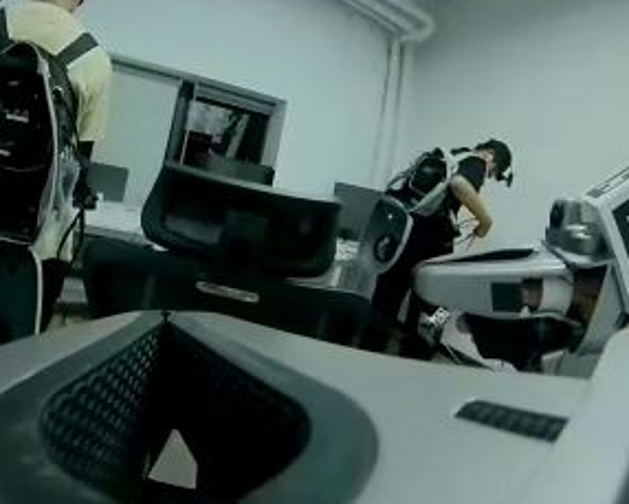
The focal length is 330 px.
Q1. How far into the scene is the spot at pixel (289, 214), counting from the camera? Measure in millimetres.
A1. I'd say 496 mm.

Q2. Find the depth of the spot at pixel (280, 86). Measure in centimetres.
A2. Around 230.3 cm.

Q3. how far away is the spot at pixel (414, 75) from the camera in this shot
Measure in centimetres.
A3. Looks like 299.2 cm.

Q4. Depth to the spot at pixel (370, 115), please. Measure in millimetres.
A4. It's about 2858 mm away.

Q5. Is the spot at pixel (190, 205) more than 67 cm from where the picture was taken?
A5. No

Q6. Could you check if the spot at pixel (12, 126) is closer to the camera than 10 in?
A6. No

